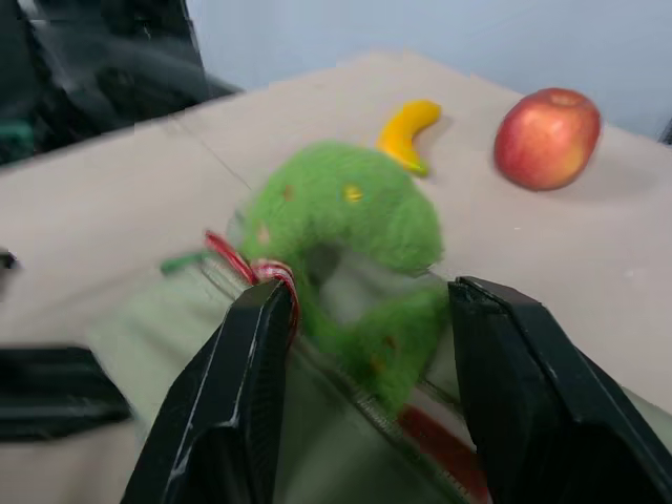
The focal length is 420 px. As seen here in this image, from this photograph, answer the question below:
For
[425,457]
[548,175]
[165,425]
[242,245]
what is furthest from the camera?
[548,175]

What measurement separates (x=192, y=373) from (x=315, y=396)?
0.038 metres

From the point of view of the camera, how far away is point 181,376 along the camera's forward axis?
6.7 centimetres

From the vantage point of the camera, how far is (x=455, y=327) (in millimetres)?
92

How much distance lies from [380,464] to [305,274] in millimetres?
50

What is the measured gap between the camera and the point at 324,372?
99 millimetres

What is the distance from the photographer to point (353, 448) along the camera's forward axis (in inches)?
3.57

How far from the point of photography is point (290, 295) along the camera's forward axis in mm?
94

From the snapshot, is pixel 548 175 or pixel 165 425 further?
pixel 548 175

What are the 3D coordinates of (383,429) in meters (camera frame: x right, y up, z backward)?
(0.011, -0.039, -0.090)

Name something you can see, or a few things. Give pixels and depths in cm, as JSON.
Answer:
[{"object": "green plush keychain", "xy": [352, 226], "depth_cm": 11.1}]

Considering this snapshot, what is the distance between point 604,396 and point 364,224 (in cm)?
6.6

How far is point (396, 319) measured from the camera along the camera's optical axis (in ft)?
0.341

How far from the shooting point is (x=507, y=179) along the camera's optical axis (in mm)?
408

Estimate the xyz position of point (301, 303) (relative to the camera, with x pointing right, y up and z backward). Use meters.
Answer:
(-0.008, -0.013, -0.108)

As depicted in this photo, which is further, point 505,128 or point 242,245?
point 505,128

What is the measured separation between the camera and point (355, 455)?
0.090m

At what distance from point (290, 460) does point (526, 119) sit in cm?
37.1
